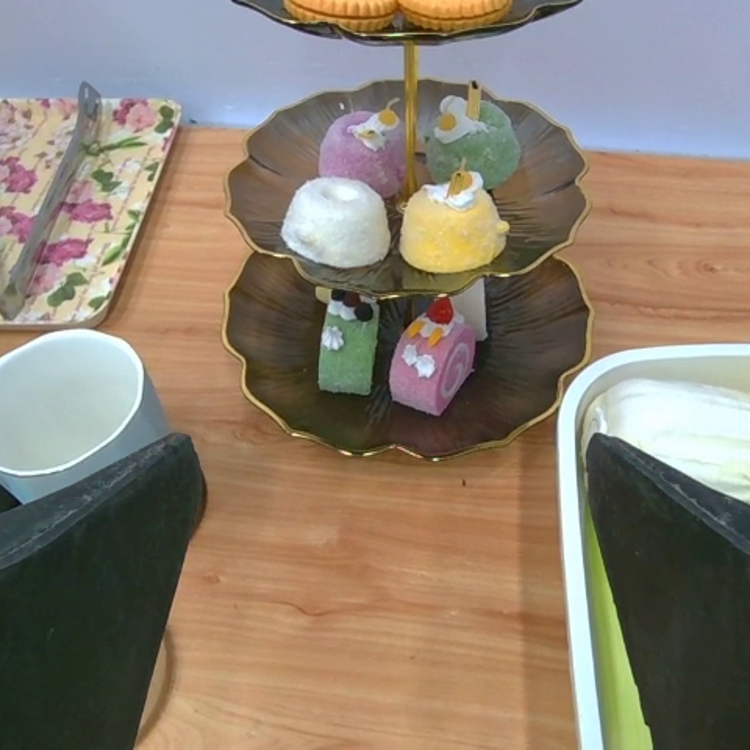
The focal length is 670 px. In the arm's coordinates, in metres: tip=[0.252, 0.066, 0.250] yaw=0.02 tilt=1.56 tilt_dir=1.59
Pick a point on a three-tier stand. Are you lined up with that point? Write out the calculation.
Three-tier stand: at (535, 347)
Spot straight below the gripper: (387, 711)
Offset right in the picture ≈ 0.098 m
Offset up in the picture ≈ 0.222 m
Picture right, in the arm's axes = (cos(yaw), sin(yaw)) = (cos(0.02), sin(0.02)) = (1.000, 0.020)
Picture up, in the arm's axes = (-sin(yaw), cos(yaw)) = (-0.020, 1.000)
Move = offset right * picture right + offset up * picture up = 0.098 * (1.000, 0.020) + 0.222 * (-0.020, 1.000) = (0.094, 0.224) m
Target = tip + move = (0.252, 0.066) + (0.094, 0.224) = (0.346, 0.290) m
Length of the move = sqrt(0.094^2 + 0.224^2) = 0.243 m
Lined up (within 0.02 m)? 0.243 >= 0.02, so no
